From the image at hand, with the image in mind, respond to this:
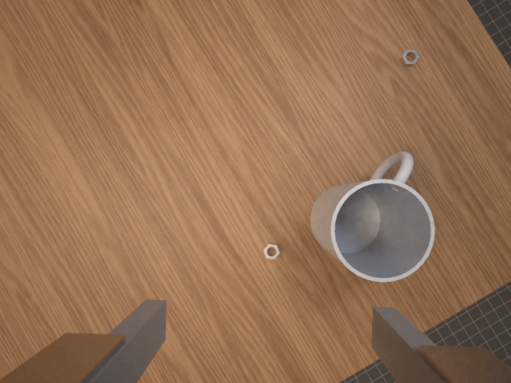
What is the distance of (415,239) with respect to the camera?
0.266m

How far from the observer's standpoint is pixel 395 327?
0.385 ft

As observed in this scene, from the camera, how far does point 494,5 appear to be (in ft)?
3.933

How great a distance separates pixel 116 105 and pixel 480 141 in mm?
413

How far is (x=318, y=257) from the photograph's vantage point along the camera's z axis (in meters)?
0.356

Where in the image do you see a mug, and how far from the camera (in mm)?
(376, 223), 350 mm

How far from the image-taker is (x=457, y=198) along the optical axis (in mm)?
352

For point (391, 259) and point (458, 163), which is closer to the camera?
point (391, 259)

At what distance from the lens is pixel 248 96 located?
36.1 cm

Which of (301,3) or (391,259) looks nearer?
(391,259)

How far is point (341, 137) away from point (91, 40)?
0.309 metres

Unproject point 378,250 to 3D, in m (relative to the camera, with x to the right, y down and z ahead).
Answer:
(0.124, 0.059, 0.321)

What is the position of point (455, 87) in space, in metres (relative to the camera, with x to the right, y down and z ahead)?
(0.224, -0.117, 0.354)

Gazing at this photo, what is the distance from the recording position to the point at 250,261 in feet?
1.174

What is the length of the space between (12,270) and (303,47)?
422 millimetres

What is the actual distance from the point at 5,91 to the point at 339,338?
0.476 m

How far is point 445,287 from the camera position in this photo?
35.1 cm

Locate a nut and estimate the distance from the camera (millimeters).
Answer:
(273, 255), 350 millimeters
